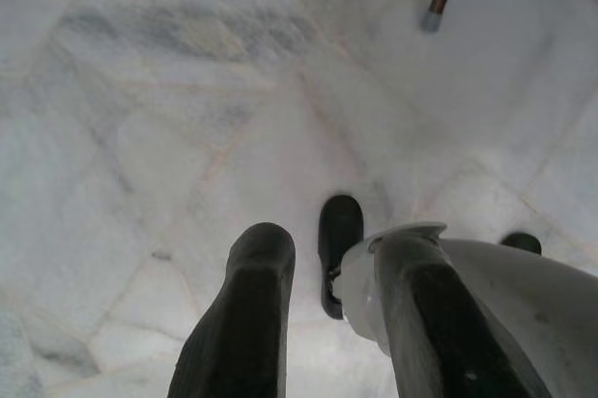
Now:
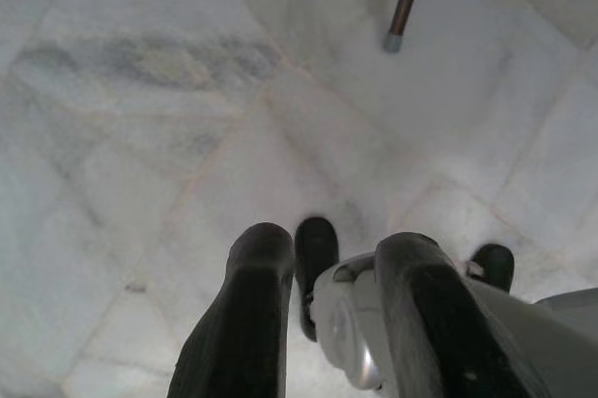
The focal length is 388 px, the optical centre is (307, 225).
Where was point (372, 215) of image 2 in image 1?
[399, 197]
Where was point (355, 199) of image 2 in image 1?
[383, 179]
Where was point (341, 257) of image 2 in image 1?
[365, 236]
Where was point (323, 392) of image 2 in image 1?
[338, 370]
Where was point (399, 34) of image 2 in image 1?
[438, 12]
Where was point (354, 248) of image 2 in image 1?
[378, 228]
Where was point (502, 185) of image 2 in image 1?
[534, 174]
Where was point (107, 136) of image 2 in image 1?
[141, 104]
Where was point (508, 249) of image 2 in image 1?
[536, 238]
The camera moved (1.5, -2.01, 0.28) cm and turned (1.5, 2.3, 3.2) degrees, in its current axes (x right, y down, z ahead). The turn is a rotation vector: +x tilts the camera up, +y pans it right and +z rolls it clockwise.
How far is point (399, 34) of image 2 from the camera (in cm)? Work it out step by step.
Same point in image 1: (438, 12)
Lens distortion: small
Corrected for the turn = (438, 12) rotated by (-1.5, -2.3, -3.2) degrees = (408, 21)
Parallax in y = 21 - 34 = -13 px
Pixels from centre = 21 - 225 = -204 px
Depth = (focal length * move down - pixels from centre * move ahead) / parallax = (388 * (-2.01) - (-204) * 0.28) / (-13) = (-779.88 - (-57.12)) / (-13) = -722.76 / (-13) = 55.6 cm
